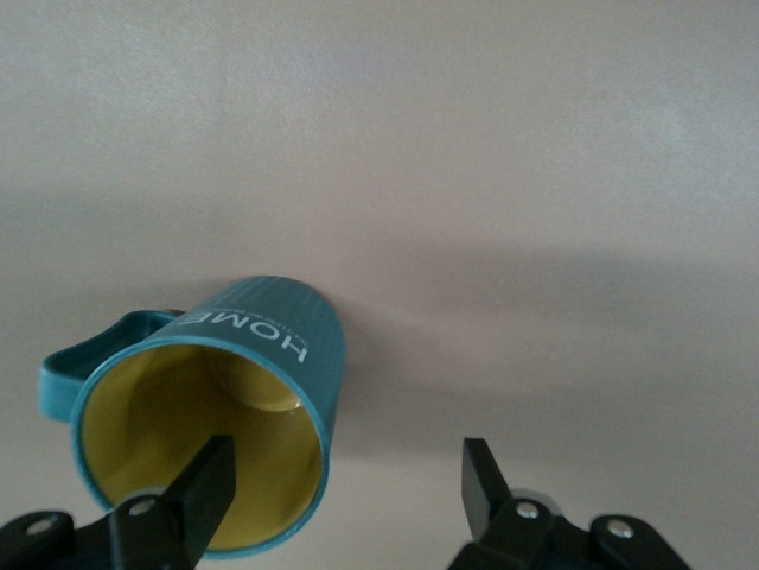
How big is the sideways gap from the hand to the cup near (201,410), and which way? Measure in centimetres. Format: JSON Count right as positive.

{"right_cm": -7.6}

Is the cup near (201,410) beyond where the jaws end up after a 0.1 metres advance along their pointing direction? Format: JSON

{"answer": false}

